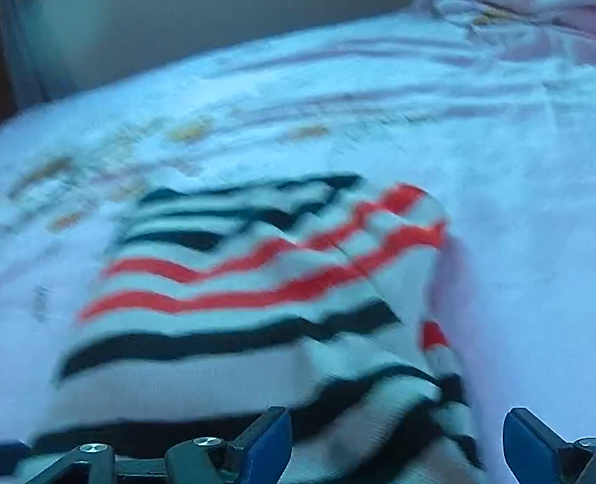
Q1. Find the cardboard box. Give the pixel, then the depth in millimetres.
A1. I can't find the cardboard box in this picture.

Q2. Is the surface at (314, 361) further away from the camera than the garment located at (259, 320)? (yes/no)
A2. no

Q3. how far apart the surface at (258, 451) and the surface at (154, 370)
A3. Best guess: 135 millimeters.

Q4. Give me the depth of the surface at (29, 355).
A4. Roughly 342 millimeters from the viewpoint.

